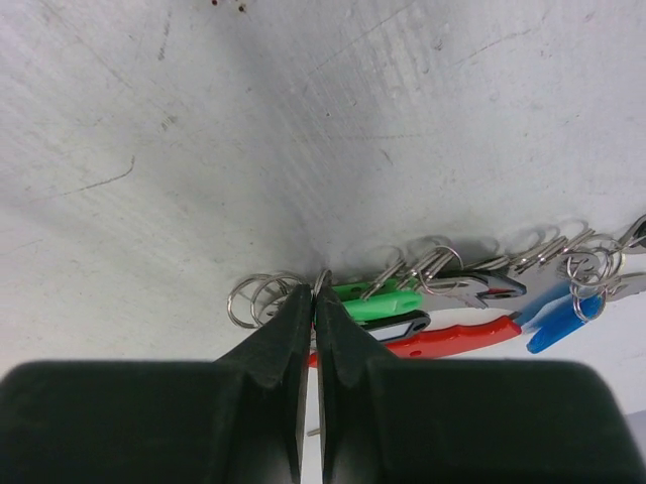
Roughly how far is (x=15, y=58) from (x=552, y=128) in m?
0.135

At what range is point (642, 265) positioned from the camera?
0.622 ft

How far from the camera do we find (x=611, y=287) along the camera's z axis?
0.647ft

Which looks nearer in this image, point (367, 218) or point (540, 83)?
point (540, 83)

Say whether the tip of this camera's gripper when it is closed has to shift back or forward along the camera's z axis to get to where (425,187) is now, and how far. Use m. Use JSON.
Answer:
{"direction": "back", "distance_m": 0.022}

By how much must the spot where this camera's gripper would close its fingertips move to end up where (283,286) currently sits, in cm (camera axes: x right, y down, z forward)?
(-1.2, 0.0, 1.0)

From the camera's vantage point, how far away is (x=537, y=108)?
10.9 cm

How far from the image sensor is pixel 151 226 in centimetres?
12.3

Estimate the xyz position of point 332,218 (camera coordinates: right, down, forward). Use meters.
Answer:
(0.004, -0.007, 0.132)

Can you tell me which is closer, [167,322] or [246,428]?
[246,428]

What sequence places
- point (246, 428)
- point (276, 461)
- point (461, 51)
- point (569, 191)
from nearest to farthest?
point (246, 428) → point (276, 461) → point (461, 51) → point (569, 191)

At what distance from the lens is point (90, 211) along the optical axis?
0.376ft

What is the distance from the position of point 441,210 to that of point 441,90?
0.047m

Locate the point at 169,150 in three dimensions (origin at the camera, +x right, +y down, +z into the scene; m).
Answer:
(-0.039, -0.023, 0.103)

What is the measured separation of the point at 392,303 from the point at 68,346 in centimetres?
14.1

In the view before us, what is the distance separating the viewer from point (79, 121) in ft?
0.305

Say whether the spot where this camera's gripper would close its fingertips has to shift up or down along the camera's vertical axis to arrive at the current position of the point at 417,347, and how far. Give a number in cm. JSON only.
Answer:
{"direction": "down", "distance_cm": 3.8}

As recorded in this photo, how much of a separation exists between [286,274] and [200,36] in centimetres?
9.1

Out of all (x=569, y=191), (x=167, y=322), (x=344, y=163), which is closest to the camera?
(x=344, y=163)

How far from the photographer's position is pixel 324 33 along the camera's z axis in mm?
86

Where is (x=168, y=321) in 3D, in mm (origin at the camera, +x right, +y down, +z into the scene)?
(-64, 34, 167)

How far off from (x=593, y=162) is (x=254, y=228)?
0.113 metres

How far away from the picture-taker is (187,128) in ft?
0.323

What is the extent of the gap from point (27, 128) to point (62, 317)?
0.089 m

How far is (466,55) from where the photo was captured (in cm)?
9.4

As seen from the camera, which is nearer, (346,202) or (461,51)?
(461,51)

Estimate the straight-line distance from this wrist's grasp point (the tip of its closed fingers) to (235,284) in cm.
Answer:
3.0
